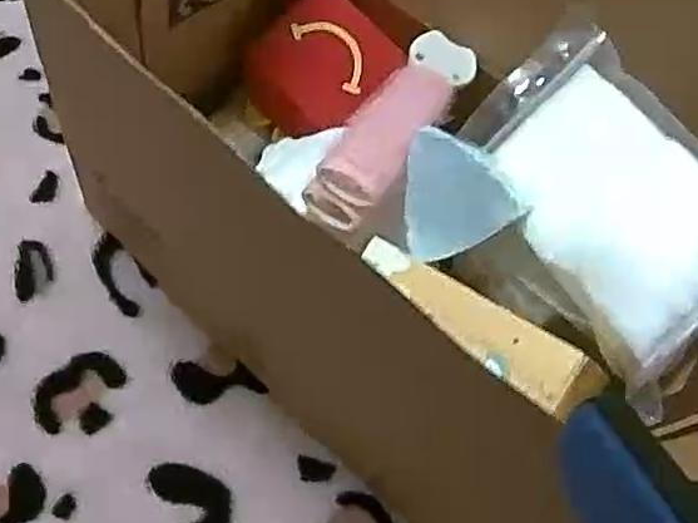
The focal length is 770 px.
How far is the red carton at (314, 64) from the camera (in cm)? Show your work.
Real size: about 6.0 cm
Edges: (263, 116), (366, 13)
Apparent size = sqrt((366 - 263)^2 + (116 - 13)^2) = 146 px
Distance = focal length * real size / apparent size = 770 * 6.0 / 146 = 31.6 cm
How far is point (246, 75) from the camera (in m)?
0.317
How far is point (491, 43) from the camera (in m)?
0.287
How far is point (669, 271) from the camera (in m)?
0.193
